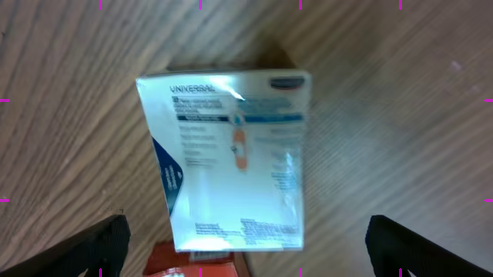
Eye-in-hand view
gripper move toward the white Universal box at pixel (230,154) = 0.7 cm left, 1.0 cm up, 4.2 cm forward
